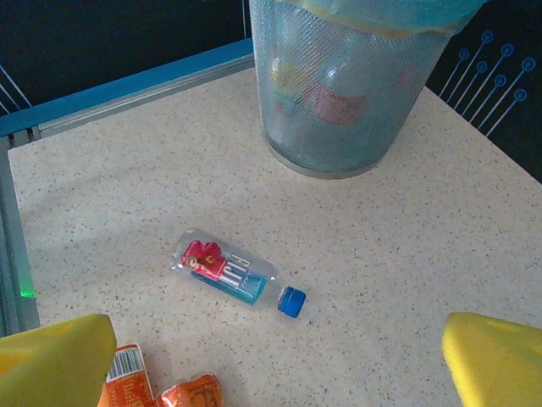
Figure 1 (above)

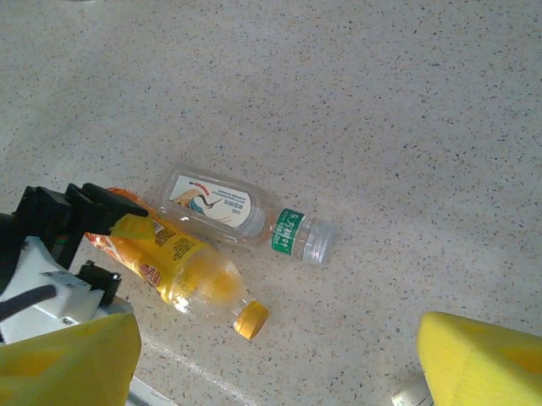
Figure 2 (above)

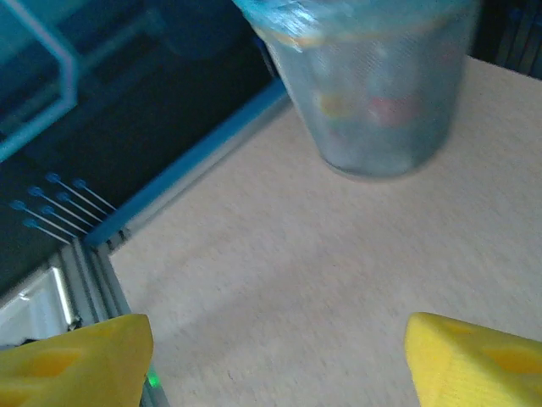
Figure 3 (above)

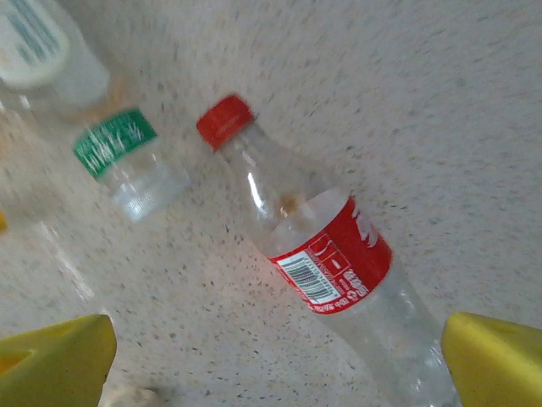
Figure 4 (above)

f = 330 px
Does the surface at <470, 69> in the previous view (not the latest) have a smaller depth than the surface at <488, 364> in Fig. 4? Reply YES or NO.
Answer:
NO.
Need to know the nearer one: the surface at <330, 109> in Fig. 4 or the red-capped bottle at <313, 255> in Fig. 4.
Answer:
The red-capped bottle at <313, 255> in Fig. 4.
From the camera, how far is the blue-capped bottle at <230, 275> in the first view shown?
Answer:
About 36.3 cm.
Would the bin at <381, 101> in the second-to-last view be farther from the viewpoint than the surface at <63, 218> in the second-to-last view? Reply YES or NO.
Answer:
NO.
